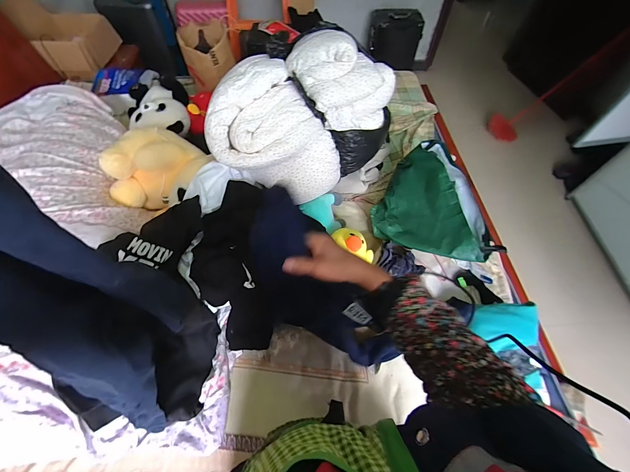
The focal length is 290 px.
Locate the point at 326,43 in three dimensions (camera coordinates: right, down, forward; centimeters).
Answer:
(2.9, -50.9, 75.6)

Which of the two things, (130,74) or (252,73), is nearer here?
(252,73)

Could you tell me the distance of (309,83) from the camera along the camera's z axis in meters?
0.81

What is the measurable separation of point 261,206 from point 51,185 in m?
0.58

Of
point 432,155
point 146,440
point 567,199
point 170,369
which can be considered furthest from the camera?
point 567,199

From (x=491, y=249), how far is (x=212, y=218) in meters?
0.85

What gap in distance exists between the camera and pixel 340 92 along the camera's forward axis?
78.6 centimetres

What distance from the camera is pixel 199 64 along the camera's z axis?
3.997 feet

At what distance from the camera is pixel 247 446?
2.329ft

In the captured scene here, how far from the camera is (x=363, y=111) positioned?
86.8cm

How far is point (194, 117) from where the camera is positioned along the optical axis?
1172 millimetres

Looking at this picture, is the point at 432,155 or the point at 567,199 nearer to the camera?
the point at 432,155

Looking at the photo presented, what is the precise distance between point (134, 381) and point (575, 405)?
1140mm

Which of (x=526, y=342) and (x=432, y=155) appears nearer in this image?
(x=526, y=342)

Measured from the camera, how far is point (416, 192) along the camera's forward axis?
98.2cm

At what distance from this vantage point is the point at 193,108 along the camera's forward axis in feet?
3.80

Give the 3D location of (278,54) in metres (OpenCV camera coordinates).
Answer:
(-0.111, -0.555, 0.875)

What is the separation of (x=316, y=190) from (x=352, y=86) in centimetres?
30.5

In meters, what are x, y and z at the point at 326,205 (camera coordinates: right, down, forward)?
(0.036, -0.099, 0.939)

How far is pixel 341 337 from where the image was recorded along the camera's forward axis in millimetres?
708

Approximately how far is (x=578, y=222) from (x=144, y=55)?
2.97 meters

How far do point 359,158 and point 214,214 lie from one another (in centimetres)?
48.8

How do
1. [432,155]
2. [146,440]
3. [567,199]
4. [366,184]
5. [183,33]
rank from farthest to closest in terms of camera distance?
[567,199], [183,33], [366,184], [432,155], [146,440]
